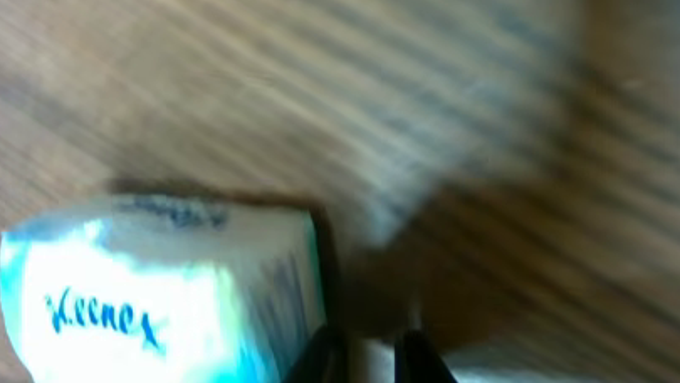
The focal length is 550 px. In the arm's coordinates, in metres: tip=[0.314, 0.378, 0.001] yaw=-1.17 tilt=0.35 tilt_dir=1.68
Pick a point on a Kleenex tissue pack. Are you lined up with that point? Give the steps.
Kleenex tissue pack: pixel (163, 306)
Spot straight below the gripper: (388, 330)
Offset right in the picture ≈ -0.029 m
Offset up in the picture ≈ 0.014 m
Picture right, in the arm's axes = (cos(yaw), sin(yaw)) = (cos(-1.17), sin(-1.17)) = (0.390, -0.921)
Picture up, in the arm's axes = (-sin(yaw), cos(yaw)) = (0.921, 0.390)
Move = offset right * picture right + offset up * picture up = -0.029 * (0.390, -0.921) + 0.014 * (0.921, 0.390) = (0.002, 0.032) m
Goal = tip + move = (0.314, 0.378) + (0.002, 0.032) = (0.316, 0.410) m
Distance to move = sqrt(0.002^2 + 0.032^2) = 0.032 m
Lined up (within 0.02 m)? 0.032 >= 0.02, so no
